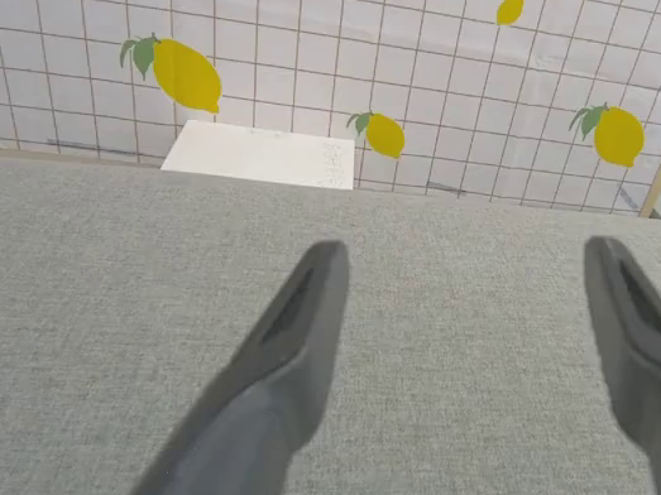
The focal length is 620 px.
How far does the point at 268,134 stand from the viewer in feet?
2.83

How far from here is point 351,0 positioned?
756 millimetres

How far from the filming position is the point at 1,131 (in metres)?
0.89

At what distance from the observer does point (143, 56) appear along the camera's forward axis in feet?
2.67

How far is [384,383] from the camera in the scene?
0.776 ft

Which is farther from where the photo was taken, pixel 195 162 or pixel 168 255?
pixel 195 162

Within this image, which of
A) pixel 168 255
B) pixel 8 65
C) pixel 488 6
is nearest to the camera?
pixel 168 255

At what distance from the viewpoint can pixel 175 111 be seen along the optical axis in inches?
33.85

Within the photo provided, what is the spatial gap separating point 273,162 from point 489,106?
0.986ft

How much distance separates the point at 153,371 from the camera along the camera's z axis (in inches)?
9.41

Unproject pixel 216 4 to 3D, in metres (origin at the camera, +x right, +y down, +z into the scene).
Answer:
(-0.137, -0.296, 0.770)

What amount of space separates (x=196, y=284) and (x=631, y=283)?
21.3 centimetres

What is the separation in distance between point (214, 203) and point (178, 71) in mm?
543

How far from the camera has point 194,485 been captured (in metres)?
0.07

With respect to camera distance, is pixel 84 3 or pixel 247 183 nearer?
pixel 247 183

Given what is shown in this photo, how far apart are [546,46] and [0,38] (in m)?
0.68

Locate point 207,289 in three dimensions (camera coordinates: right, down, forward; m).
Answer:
(-0.051, 0.017, 0.279)

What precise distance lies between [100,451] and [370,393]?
89mm

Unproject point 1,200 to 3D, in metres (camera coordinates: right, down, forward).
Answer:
(-0.158, -0.024, 0.331)

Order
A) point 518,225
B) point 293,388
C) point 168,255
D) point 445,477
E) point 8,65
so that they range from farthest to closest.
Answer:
point 8,65, point 518,225, point 168,255, point 445,477, point 293,388

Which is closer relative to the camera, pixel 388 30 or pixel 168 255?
pixel 168 255

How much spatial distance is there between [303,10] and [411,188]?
0.29 m

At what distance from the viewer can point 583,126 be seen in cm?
83.3
